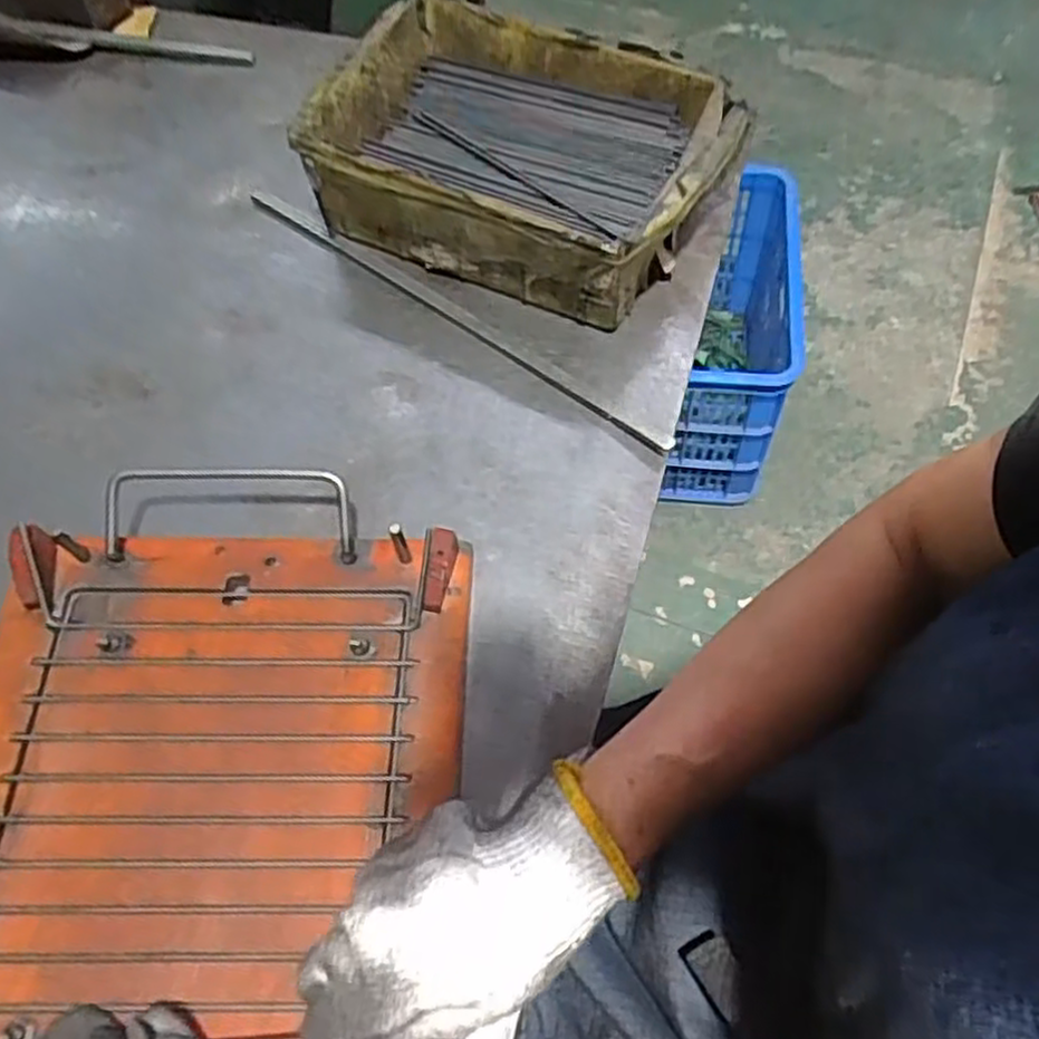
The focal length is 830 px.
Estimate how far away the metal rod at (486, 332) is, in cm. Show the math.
Edges: (252, 193), (670, 451)
True size ≈ 32.9 cm
Size in pixels = sqrt((670 - 252)^2 + (451 - 193)^2) = 491 px
Depth = focal length * true size / size in pixels = 830 * 32.9 / 491 = 55.6 cm
